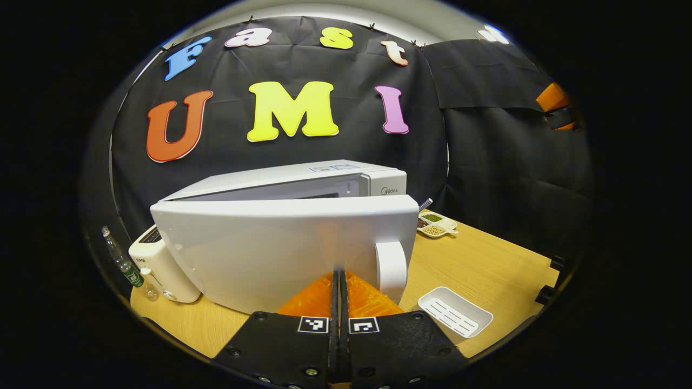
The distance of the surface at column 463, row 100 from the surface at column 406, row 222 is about 1.090 m.
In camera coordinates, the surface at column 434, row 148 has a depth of 0.792 m.
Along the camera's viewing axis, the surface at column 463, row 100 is 0.684 m out.
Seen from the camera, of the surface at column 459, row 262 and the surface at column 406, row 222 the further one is the surface at column 459, row 262.
